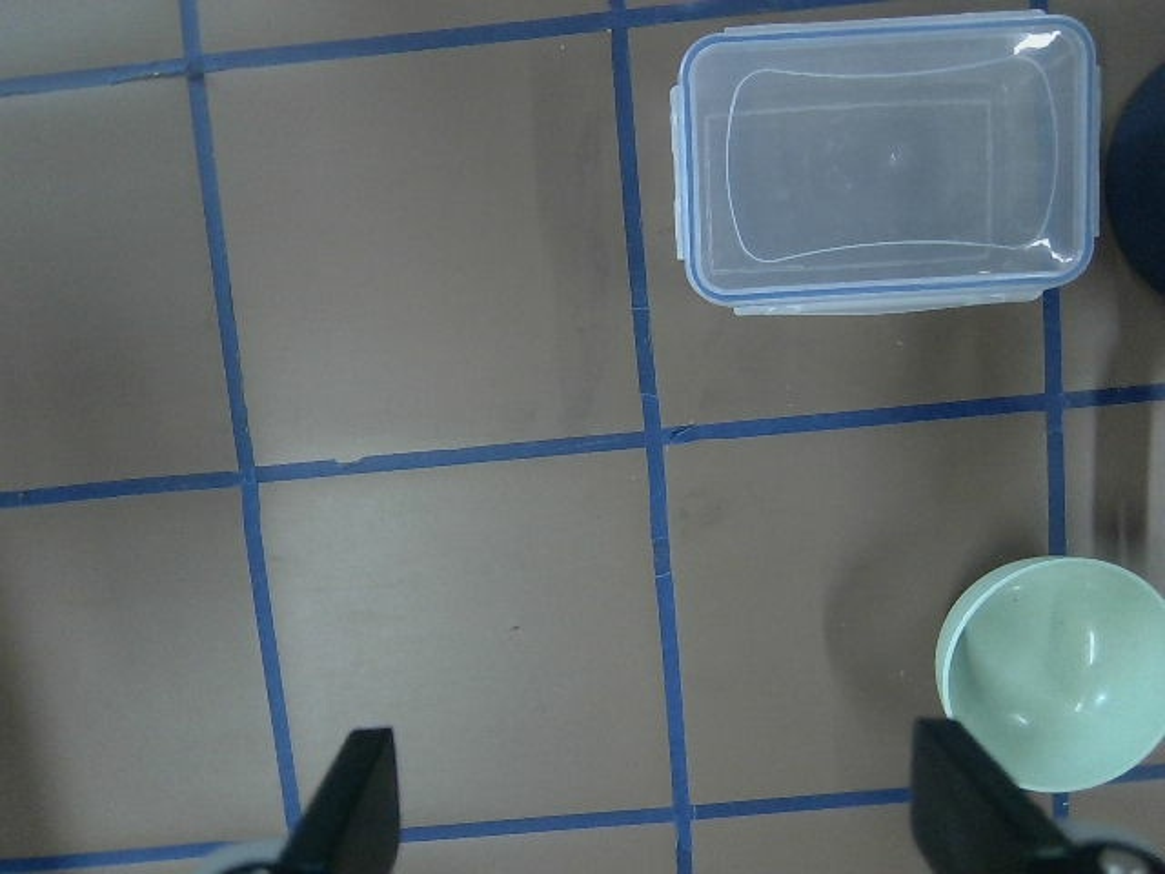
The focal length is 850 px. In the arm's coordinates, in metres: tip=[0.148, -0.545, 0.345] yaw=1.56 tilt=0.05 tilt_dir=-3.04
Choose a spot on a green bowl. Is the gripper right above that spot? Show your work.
Green bowl: at (1049, 656)
Spot straight below the gripper: (614, 502)
Offset right in the image ≈ 0.262 m
Offset up in the image ≈ -0.100 m
Image right, in the arm's axes = (cos(yaw), sin(yaw)) = (cos(1.56), sin(1.56)) = (0.011, 1.000)
Image up, in the arm's axes = (-sin(yaw), cos(yaw)) = (-1.000, 0.011)
Move = offset right × image right + offset up × image up = 0.262 × (0.011, 1.000) + (-0.100) × (-1.000, 0.011) = (0.103, 0.261) m
Goal = tip + move = (0.148, -0.545) + (0.103, 0.261) = (0.251, -0.284) m
Length of the move = √(0.103² + 0.261²) = 0.281 m
Lined up (within 0.02 m)? 0.281 ≥ 0.02, so no
